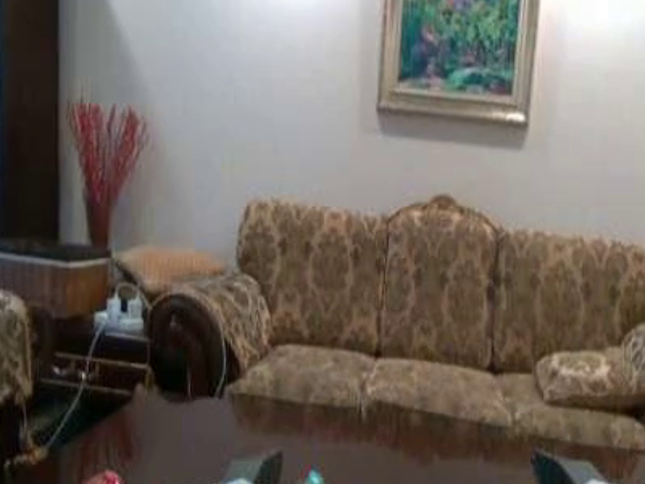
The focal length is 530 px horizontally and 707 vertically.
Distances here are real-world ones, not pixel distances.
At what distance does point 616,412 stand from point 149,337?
1854mm

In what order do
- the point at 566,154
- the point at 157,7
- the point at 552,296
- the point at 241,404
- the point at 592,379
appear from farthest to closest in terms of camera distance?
the point at 157,7 > the point at 566,154 > the point at 552,296 > the point at 592,379 > the point at 241,404

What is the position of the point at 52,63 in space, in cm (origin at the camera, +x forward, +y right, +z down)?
(309.5, -146.3, -72.4)

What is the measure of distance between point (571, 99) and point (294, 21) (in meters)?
1.508

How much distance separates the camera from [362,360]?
7.858 feet

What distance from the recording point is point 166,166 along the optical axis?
3.079m

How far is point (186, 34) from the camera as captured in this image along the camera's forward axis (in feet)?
9.950

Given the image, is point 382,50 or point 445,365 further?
point 382,50

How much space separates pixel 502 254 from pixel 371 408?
0.996 metres

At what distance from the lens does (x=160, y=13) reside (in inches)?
120.27

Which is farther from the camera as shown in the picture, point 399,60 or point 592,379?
point 399,60

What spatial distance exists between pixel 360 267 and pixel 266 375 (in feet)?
2.336

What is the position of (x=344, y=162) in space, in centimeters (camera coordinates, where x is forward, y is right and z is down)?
(289.4, 13.0, -32.5)

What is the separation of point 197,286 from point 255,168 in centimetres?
88.1

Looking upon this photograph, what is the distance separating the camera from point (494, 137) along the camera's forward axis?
2742 millimetres

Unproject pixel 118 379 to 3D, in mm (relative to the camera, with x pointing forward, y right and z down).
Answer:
(2258, -842, 435)

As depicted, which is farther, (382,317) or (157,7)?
(157,7)

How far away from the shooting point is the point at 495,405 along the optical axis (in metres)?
1.921

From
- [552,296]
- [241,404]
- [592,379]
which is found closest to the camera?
[241,404]

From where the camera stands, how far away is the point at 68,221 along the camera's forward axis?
10.492 feet

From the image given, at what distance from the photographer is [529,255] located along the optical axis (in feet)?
8.002

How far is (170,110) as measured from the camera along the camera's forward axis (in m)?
3.065

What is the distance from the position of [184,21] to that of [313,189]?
3.233 feet
